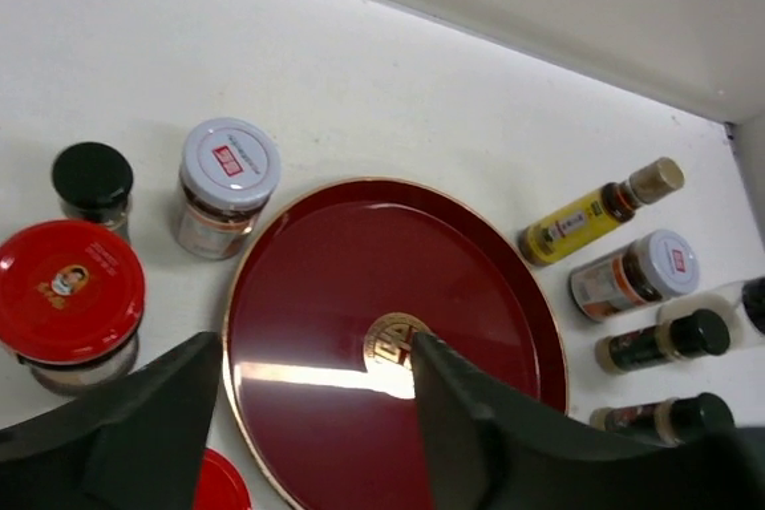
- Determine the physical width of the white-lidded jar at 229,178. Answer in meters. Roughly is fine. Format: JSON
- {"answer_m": 0.06}
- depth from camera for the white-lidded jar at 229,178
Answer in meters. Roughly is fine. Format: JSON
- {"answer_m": 0.32}
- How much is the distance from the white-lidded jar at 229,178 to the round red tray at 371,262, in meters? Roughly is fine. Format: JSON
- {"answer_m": 0.17}
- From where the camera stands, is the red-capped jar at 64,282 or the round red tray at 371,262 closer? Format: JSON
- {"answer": "red-capped jar"}
